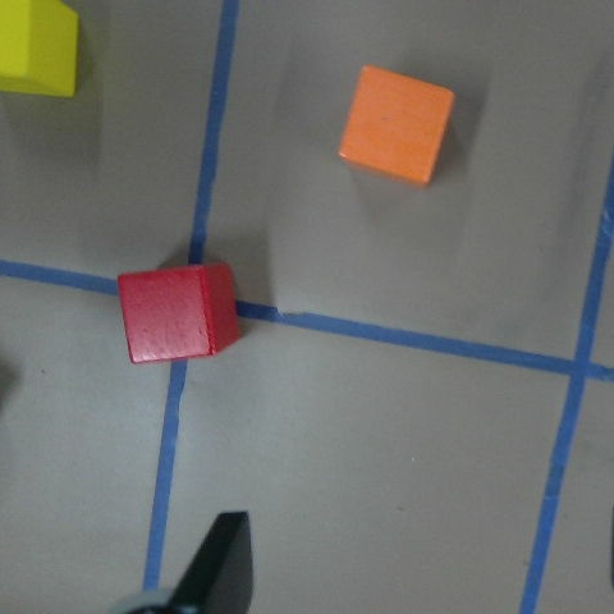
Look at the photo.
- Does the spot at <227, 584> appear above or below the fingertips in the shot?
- The spot at <227, 584> appears below the fingertips in the shot.
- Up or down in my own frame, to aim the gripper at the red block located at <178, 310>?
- Go up.
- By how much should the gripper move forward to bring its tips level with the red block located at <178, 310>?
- I'd say 0.167 meters.
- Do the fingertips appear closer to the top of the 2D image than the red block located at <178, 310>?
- No.
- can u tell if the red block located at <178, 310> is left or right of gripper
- I'd say left.
